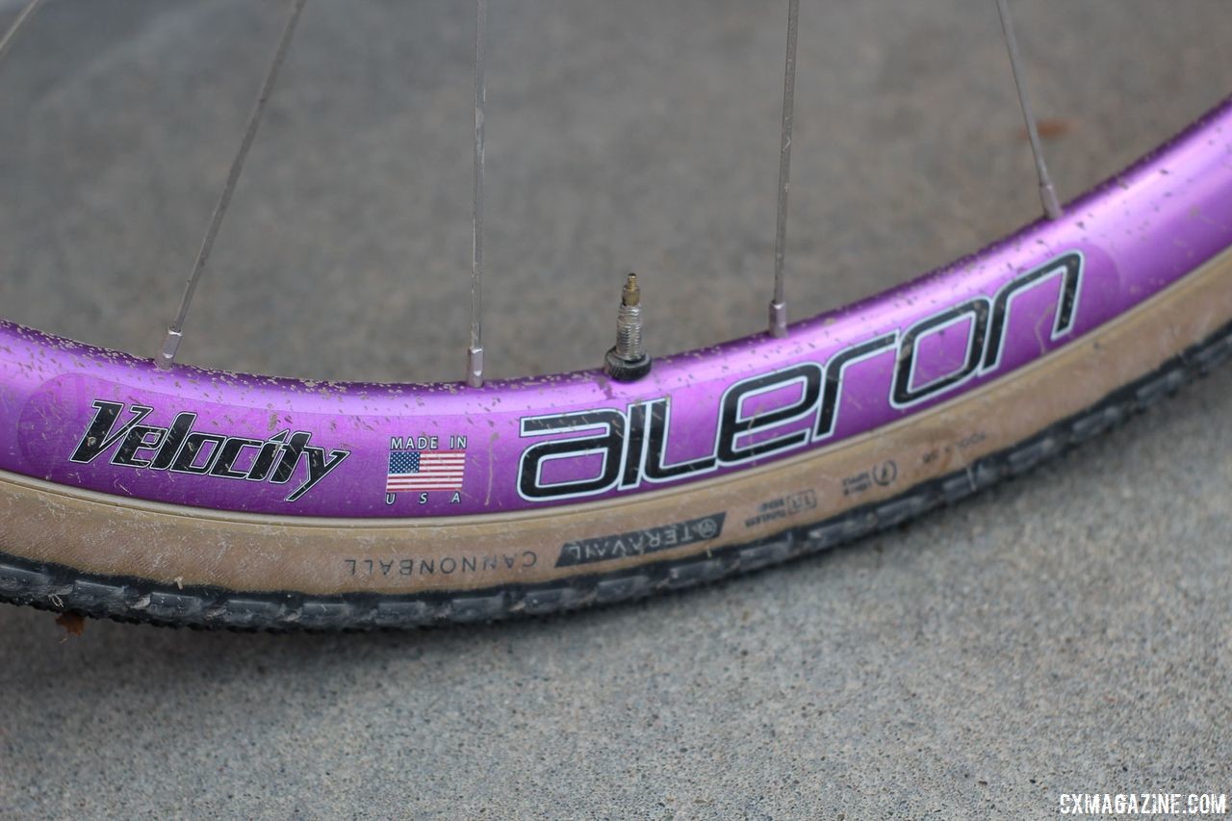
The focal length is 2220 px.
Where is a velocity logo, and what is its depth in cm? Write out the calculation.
Pixel: (202, 448)
Opposite edges: (87, 431), (340, 464)
Size in pixels = √((340 - 87)² + (464 - 431)²) = 255 px
True size ≈ 4.9 cm
Depth = focal length × true size / size in pixels = 2220 × 4.9 / 255 = 42.7 cm
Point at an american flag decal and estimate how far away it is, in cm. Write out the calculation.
Pixel: (425, 470)
Opposite edges: (390, 473), (465, 468)
Size in pixels = √((465 - 390)² + (473 - 468)²) = 75 px
True size ≈ 1.5 cm
Depth = focal length × true size / size in pixels = 2220 × 1.5 / 75 = 44.4 cm
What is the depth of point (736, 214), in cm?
59.3
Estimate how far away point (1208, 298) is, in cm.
48.0
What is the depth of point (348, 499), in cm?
43.8
